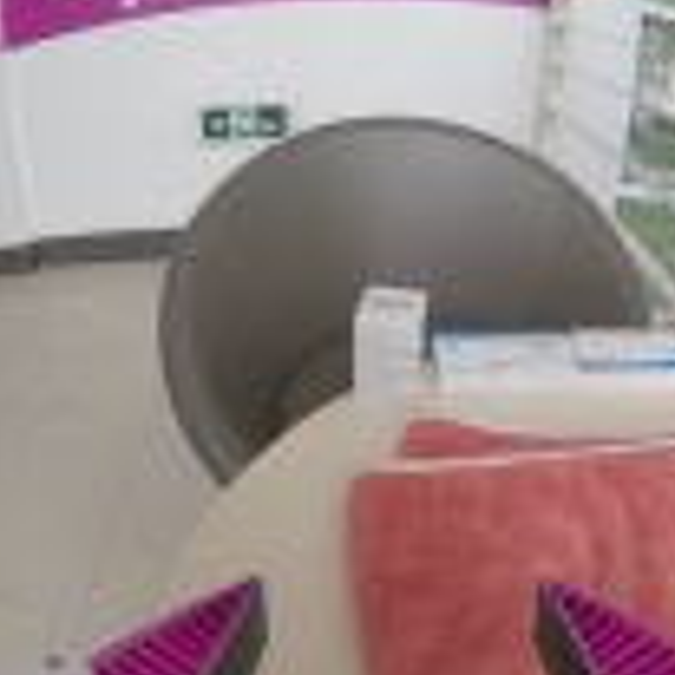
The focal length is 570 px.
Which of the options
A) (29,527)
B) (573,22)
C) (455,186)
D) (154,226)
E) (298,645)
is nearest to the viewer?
(298,645)

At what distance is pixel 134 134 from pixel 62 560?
5.454ft

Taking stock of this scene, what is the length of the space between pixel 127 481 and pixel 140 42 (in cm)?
161.9

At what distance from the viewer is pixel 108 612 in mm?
1046

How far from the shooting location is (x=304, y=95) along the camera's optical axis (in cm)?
203.4

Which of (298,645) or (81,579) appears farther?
(81,579)

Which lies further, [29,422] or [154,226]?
[154,226]

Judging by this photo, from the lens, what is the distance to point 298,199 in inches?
38.41

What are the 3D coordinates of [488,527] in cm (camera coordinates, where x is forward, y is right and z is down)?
(28.6, 7.9, 10.1)

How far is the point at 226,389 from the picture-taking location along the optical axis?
834 mm

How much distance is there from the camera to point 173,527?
1.25 m

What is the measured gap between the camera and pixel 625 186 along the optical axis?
2151 millimetres

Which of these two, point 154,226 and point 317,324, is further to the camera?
point 154,226

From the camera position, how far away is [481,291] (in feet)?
3.36

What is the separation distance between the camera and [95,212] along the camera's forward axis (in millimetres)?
2329

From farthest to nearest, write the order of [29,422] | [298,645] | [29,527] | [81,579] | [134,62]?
1. [134,62]
2. [29,422]
3. [29,527]
4. [81,579]
5. [298,645]

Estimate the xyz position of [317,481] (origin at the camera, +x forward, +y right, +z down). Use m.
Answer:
(0.347, -0.013, 0.088)

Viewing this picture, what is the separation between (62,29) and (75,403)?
58.90 inches

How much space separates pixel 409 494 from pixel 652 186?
3.676 feet

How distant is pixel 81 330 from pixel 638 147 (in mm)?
2396

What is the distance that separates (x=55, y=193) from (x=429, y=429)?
2.44 meters

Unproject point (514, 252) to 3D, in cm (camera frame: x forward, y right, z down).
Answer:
(99.9, 31.7, -15.8)

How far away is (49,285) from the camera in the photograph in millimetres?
2312
